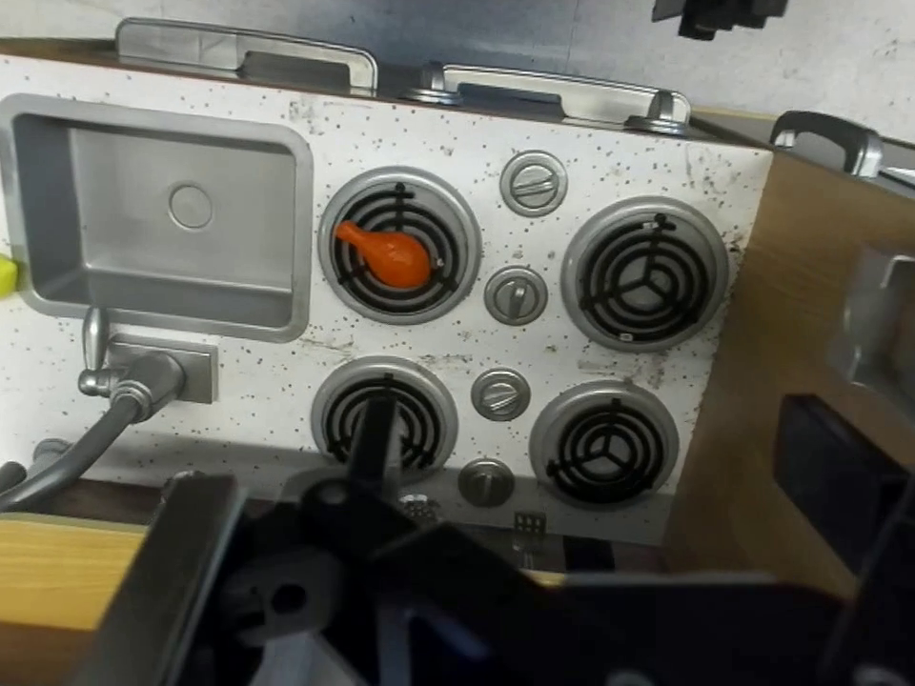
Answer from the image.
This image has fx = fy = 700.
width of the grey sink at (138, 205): 10 inches
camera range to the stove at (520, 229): 22 inches
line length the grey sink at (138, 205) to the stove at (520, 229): 14 inches
